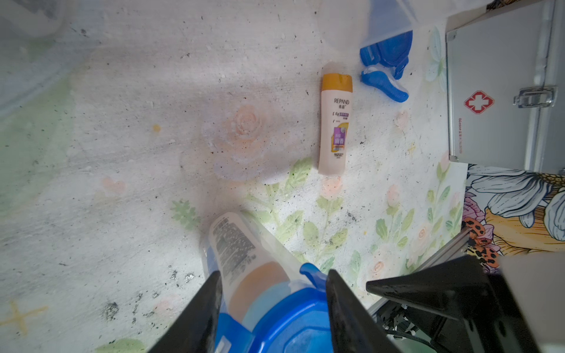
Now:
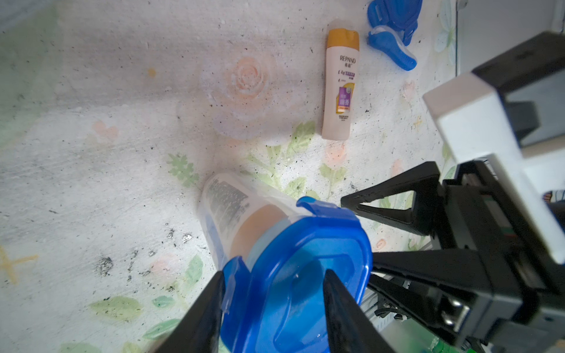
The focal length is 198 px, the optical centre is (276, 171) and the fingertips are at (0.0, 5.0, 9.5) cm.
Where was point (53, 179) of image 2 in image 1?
[64, 234]
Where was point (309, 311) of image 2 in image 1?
out of view
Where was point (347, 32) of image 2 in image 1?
[340, 76]
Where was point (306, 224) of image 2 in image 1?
[307, 295]
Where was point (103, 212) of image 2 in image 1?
[110, 260]
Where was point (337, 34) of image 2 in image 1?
[331, 79]
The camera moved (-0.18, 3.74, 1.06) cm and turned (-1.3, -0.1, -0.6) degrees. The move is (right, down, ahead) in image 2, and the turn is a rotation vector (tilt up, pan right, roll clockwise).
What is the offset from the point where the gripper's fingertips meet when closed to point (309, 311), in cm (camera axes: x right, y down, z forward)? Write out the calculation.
In image 1: out of view, so can't triangulate
Depth by eye ≈ 10.3 cm
Right of the camera ≈ 1.7 cm
Down from the camera ≈ 6.9 cm
Offset = (right, down, depth) - fingertips = (1.7, 6.9, 10.3) - (0.0, 5.0, 9.5) = (1.7, 1.9, 0.8) cm
Would closing now pinch that exact spot? no
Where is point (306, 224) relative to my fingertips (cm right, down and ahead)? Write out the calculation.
In image 1: (307, 295)
Lens distortion: small
Without the rotation = (307, 295) rotated by (1.3, 0.1, 0.6) degrees = (306, 289)
Parallax in y = 289 - 224 = 65 px
Pixels from centre = 289 - 171 = 118 px
Depth = (focal length * move down - pixels from centre * move ahead) / parallax = (198 * 3.74 - 118 * 1.06) / 65 = (740.52 - 125.08) / 65 = 615.44 / 65 = 9.5 cm
Right of the camera ≈ 1.5 cm
Down from the camera ≈ 2.4 cm
Offset = (right, down, depth) - fingertips = (1.5, 2.4, 9.5) - (0.0, 5.0, 9.5) = (1.5, -2.6, 0.0) cm
Would closing now pinch that exact spot? no
